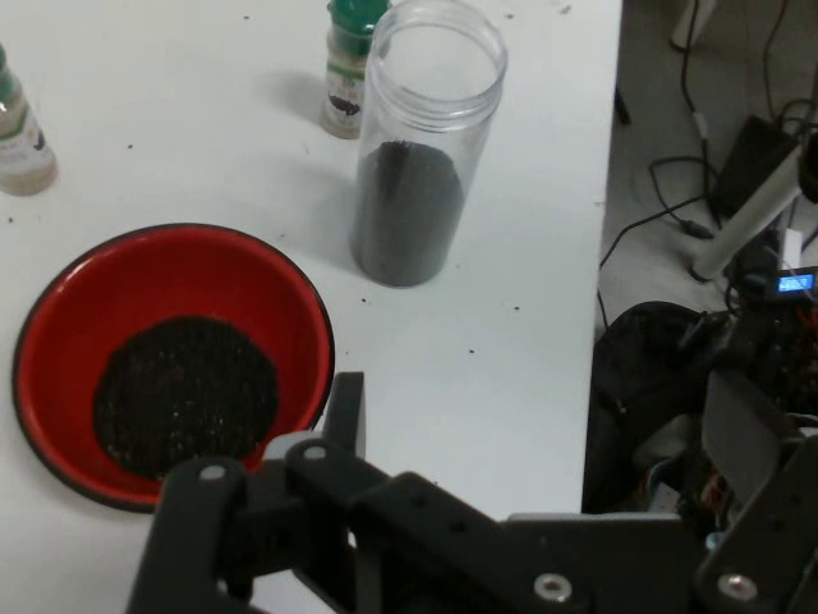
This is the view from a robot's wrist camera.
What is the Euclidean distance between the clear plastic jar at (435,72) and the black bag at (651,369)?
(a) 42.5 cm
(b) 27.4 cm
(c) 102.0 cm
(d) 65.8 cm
d
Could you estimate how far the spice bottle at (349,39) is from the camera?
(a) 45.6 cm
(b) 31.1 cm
a
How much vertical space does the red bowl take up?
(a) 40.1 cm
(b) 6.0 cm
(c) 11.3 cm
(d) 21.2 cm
b
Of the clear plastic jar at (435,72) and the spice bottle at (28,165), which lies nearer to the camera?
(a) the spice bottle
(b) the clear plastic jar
b
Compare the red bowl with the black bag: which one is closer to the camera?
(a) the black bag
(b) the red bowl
b
